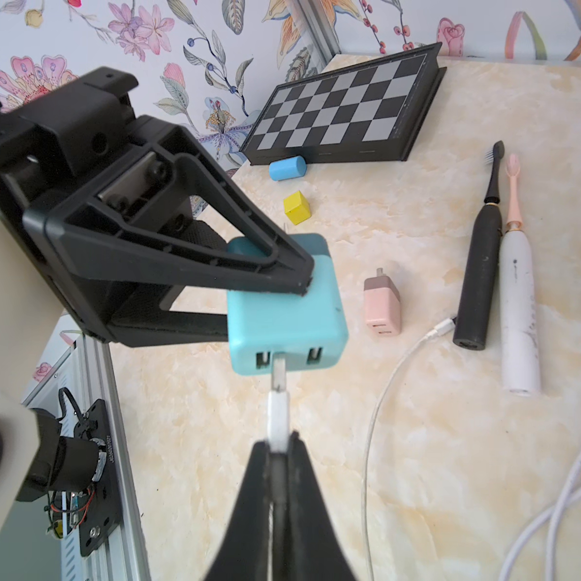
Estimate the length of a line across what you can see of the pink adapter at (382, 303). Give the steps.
Physical size ≈ 6.3 cm
Opposite edges: (381, 268), (383, 335)
Size in the image = √((383 − 381)² + (335 − 268)²) = 67 px
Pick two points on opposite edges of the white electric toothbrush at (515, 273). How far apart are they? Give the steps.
Physical size ≈ 21.8 cm
Opposite edges: (509, 157), (522, 395)
Size in the image = √((522 − 509)² + (395 − 157)²) = 238 px
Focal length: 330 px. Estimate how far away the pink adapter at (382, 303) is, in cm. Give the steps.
Distance = focal length × physical size / size in the image = 330 × 6.3 / 67 = 31.0 cm
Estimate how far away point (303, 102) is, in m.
0.563
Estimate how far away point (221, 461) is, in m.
0.377
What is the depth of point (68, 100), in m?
0.106
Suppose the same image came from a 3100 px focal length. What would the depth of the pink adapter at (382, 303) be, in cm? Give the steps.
Distance = focal length × physical size / size in the image = 3100 × 6.3 / 67 = 291.5 cm
